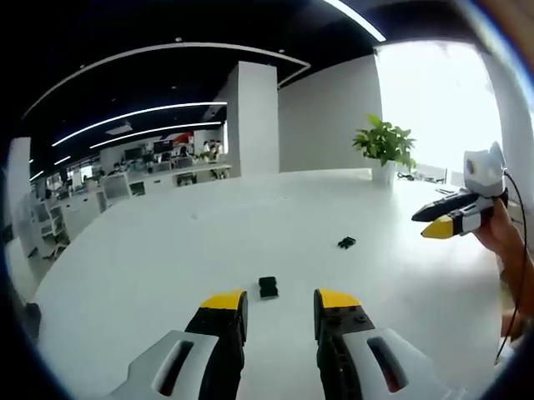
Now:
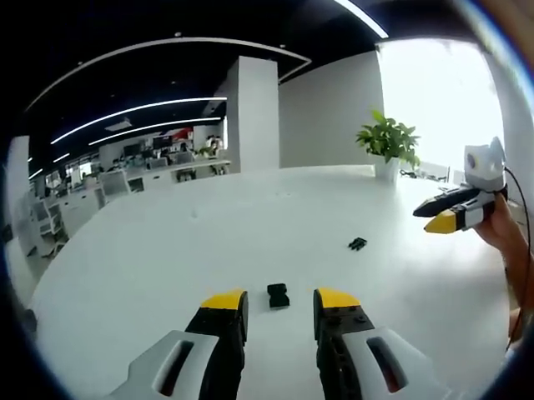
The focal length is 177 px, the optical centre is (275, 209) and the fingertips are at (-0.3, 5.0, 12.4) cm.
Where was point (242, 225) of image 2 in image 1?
[240, 226]
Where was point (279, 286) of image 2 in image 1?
[269, 279]
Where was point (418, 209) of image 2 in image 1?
[417, 214]
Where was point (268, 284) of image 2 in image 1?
[260, 277]
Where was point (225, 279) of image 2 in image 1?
[223, 280]
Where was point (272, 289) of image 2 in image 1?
[263, 281]
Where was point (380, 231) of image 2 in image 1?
[377, 233]
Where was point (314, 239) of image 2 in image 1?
[309, 240]
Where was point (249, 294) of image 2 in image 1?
[248, 293]
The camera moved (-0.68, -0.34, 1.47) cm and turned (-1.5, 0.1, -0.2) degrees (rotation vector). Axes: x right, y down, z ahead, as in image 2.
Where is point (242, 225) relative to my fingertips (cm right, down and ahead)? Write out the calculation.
Same point in image 1: (240, 226)
Lens distortion: small
Corrected for the turn = (240, 226) rotated by (1.5, -0.1, 0.2) degrees = (240, 221)
Shift in y = 221 − 225 = -4 px, too small to triangulate
Depth ≈ 33.7 cm
Right of the camera = (x − centre x) × depth ÷ focal length = (242 − 275) × 33.7 ÷ 177 = -6.3 cm
Down from the camera = (y − centre y) × depth ÷ focal length = (225 − 209) × 33.7 ÷ 177 = 3.0 cm
From the fingertips = (right, down, depth) − fingertips = (-6.3, 3.0, 33.7) − (-0.3, 5.0, 12.4) = (-6.0, -2.0, 21.3) cm
Would the fingertips close on that exact spot? no
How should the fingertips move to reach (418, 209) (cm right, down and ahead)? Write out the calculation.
Same point in image 1: (417, 214)
Lens distortion: too large to triangulate
Depth ≈ 21.4 cm
Right of the camera ≈ 22.8 cm
Down from the camera ≈ 0.0 cm
From the fingertips = (right, down, depth) − fingertips = (22.8, 0.0, 21.4) − (-0.3, 5.0, 12.4) = (23.1, -5.0, 9.0) cm
Would the fingertips close on that exact spot? no
